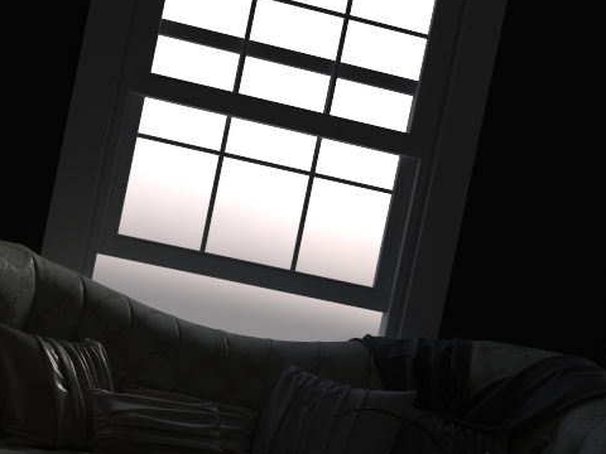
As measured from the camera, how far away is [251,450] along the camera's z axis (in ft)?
13.9

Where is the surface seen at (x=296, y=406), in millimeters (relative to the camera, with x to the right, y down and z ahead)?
(-25, 679, 4207)

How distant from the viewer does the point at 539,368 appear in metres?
4.36

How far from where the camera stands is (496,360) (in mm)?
4495

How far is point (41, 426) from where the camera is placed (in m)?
3.70

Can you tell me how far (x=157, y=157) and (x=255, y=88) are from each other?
1.75ft

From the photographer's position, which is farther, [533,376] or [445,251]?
[445,251]

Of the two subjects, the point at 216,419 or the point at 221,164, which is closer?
the point at 216,419

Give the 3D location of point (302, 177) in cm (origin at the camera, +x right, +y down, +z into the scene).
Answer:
(-1, -22, 518)

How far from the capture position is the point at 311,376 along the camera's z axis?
170 inches

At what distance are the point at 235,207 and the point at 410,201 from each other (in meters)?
0.81

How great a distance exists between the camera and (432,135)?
5.26 metres

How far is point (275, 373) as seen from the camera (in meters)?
4.46

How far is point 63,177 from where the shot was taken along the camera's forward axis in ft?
15.8

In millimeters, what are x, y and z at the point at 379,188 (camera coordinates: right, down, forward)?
(348, -173, 5263)

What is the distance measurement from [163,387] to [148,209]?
101cm

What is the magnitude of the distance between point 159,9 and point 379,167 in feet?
4.02

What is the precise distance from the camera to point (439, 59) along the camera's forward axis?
208 inches

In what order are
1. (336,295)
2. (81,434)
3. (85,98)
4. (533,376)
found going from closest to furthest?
1. (81,434)
2. (533,376)
3. (85,98)
4. (336,295)

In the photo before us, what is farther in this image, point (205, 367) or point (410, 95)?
point (410, 95)

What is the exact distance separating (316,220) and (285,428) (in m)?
1.30

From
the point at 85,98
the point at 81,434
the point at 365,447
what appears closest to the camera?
the point at 81,434

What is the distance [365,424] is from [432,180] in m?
1.48
